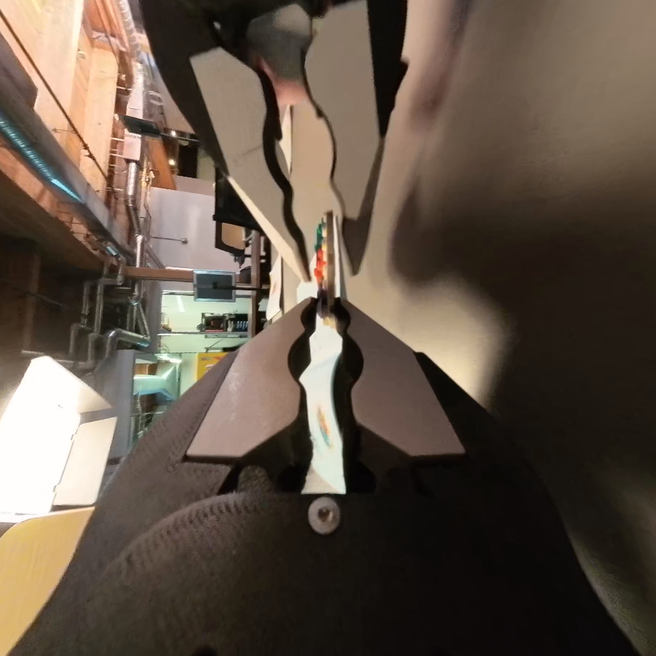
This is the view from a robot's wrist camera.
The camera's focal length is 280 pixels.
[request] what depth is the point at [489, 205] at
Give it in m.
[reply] 0.102 meters
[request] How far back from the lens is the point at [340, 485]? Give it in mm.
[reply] 234 millimeters
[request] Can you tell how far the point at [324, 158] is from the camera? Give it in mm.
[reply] 298 millimeters
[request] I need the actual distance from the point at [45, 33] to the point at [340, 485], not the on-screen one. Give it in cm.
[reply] 669.1 centimeters
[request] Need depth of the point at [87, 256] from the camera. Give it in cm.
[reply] 403.5 centimeters
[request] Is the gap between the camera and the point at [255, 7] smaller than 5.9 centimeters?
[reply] no
